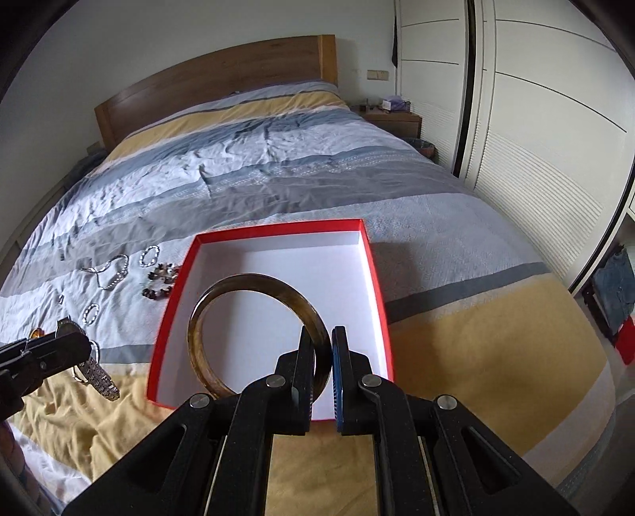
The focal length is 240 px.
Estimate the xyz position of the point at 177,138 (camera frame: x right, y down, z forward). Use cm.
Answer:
(-72.7, -66.0, 93.1)

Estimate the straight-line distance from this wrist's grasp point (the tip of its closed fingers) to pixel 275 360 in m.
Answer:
0.102

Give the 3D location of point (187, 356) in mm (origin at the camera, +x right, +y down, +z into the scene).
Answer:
(-138, 88, 211)

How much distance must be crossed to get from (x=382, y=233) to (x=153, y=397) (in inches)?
12.48

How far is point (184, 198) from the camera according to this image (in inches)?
17.51

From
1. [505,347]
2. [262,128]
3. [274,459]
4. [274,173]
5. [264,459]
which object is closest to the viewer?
[264,459]

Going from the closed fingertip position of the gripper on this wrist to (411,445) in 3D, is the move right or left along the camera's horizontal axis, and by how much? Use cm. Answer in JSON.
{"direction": "right", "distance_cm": 2.2}

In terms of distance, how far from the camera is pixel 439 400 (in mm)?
68

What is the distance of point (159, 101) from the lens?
1.099 metres

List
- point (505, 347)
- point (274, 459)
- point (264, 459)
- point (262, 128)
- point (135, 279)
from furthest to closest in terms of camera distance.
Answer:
point (262, 128), point (135, 279), point (505, 347), point (274, 459), point (264, 459)

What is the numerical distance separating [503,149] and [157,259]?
128.6 centimetres

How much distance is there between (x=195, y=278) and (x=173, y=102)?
1703 millimetres

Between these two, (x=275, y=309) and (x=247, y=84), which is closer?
(x=275, y=309)

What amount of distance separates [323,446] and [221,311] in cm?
17.0

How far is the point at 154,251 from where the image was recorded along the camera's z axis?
0.326 meters

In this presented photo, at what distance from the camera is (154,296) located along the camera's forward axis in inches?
10.30

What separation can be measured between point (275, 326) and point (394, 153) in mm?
499

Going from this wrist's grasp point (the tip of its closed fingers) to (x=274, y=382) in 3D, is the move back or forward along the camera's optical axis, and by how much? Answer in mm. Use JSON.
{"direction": "back", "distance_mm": 52}

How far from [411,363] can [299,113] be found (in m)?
1.148

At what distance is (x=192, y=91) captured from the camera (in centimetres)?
114.0

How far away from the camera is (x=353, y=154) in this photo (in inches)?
20.82

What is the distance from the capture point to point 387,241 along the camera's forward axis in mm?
300

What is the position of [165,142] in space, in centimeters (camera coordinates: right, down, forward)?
(-80.6, -65.5, 93.0)

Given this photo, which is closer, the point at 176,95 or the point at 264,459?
the point at 264,459

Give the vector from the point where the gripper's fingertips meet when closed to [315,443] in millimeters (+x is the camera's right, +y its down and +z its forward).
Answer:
(-7, 97, 27)

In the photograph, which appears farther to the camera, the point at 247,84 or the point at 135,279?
the point at 247,84

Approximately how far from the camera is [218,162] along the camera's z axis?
582mm
